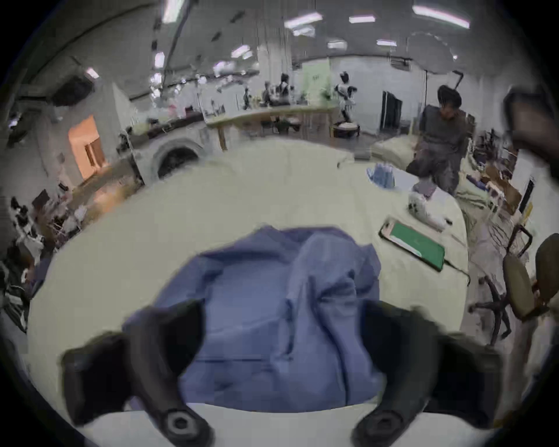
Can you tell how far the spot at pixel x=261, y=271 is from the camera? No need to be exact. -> 0.26 meters, roughly.
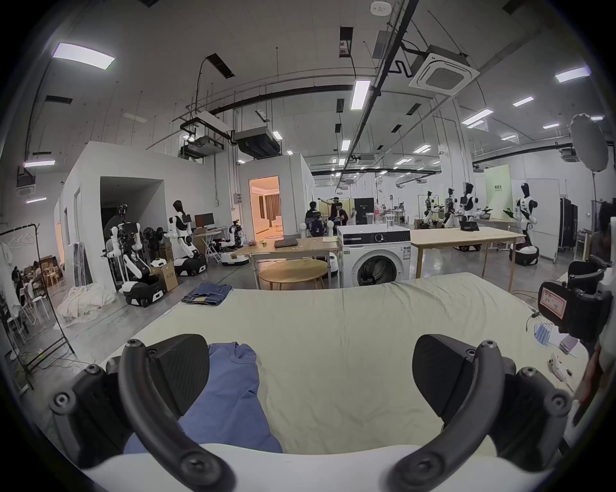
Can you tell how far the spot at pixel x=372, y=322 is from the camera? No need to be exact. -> 0.69 meters, roughly.
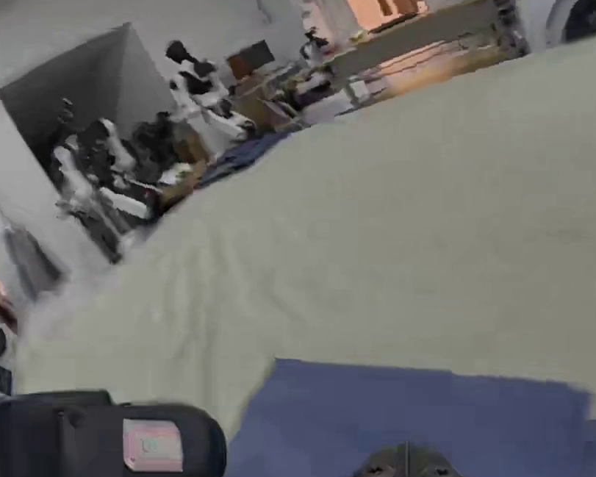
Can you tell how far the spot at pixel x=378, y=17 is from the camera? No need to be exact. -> 6.07 meters, roughly.
